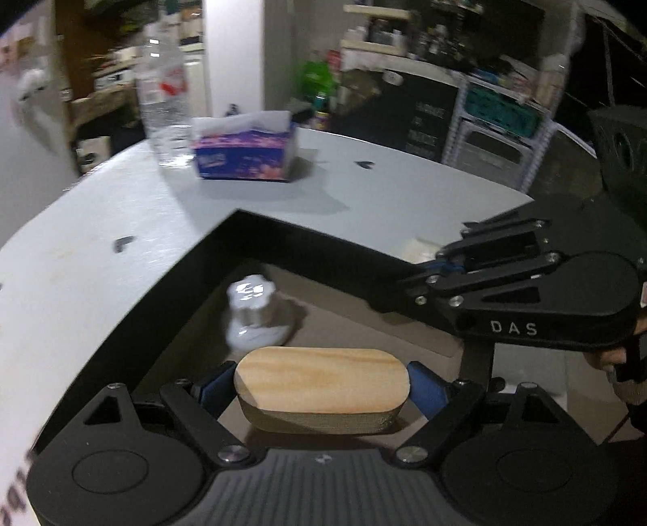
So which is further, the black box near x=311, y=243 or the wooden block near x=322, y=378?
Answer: black box
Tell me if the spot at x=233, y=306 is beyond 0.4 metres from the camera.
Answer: No.
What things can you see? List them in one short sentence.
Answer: I can see a wooden block, a black-sided box, a white knob-like object, a tissue box, a plastic bottle, a white table and two black grippers.
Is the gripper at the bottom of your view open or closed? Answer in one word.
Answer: Open
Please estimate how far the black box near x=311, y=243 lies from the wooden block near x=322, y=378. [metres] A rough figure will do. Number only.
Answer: 0.09
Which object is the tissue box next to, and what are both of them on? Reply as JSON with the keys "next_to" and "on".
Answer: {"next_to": "plastic bottle", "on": "white table"}
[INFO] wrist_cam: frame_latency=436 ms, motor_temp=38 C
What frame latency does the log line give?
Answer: 436 ms
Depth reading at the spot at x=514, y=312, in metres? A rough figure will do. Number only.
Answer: 0.11
